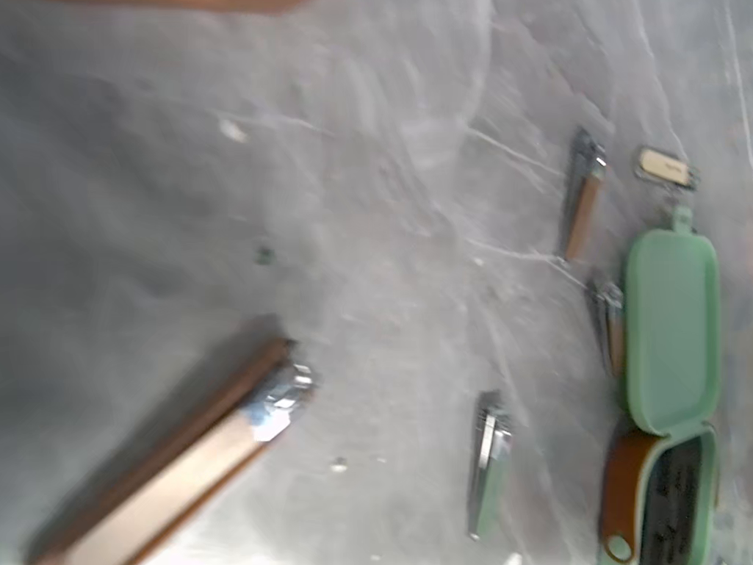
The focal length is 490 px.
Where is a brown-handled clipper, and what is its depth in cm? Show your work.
Position in the image: (195, 461)
Edge pixels: (144, 459), (193, 512)
Apparent size = √((193 - 144)² + (512 - 459)²) = 72 px
Real size ≈ 1.8 cm
Depth = focal length × real size / apparent size = 490 × 1.8 / 72 = 12.2 cm
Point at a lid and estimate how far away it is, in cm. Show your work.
Position in the image: (669, 272)
Edge pixels: (670, 230), (673, 430)
Apparent size = √((673 - 670)² + (430 - 230)²) = 200 px
Real size ≈ 11.1 cm
Depth = focal length × real size / apparent size = 490 × 11.1 / 200 = 27.2 cm
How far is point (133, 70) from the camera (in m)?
0.121
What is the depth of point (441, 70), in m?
0.178
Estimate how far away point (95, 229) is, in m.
0.119
